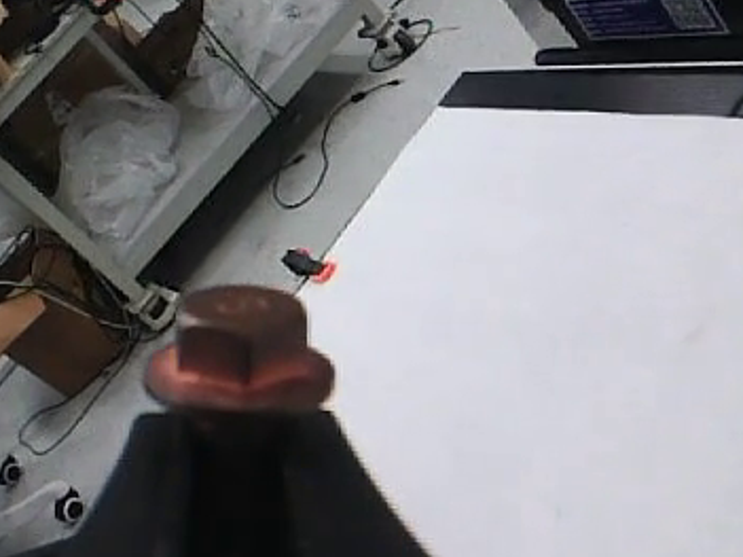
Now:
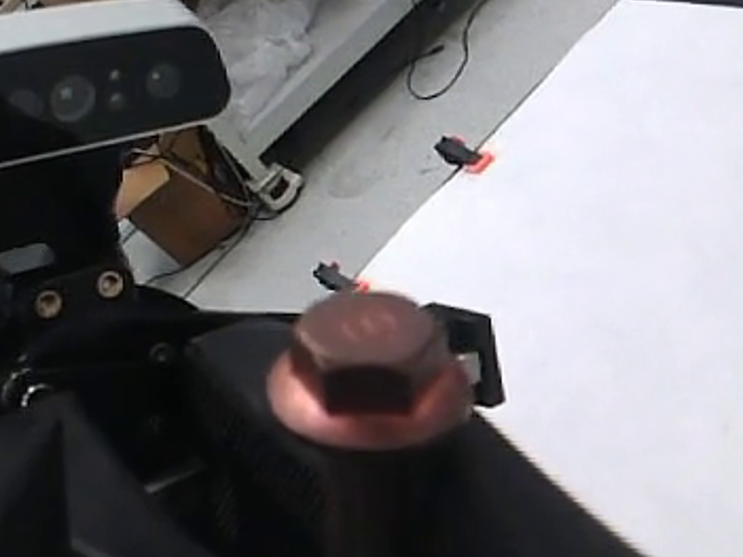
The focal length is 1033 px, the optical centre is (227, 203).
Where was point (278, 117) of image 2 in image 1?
[151, 237]
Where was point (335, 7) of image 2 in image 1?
[197, 126]
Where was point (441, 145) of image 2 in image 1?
[287, 257]
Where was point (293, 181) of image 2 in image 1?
[171, 299]
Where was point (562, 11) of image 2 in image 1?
[408, 116]
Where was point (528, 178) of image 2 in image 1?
[367, 283]
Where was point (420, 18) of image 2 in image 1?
[279, 130]
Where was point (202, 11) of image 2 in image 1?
[66, 140]
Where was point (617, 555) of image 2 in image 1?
on the gripper
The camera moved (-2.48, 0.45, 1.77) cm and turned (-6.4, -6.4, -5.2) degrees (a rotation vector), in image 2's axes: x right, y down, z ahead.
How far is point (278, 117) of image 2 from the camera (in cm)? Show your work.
Match in image 1: (151, 237)
Lens distortion: small
With the camera's turn undone = (151, 237) rotated by (6.4, 6.4, 5.2) degrees = (269, 120)
Parallax in x = 269 - 278 = -9 px, too small to triangulate
Depth ≈ 267.7 cm
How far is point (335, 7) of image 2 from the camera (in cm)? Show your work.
Match in image 1: (197, 126)
Lens distortion: small
With the camera's turn undone = (197, 126) rotated by (6.4, 6.4, 5.2) degrees = (326, 11)
Parallax in x = 326 - 335 = -9 px, too small to triangulate
Depth ≈ 287.0 cm
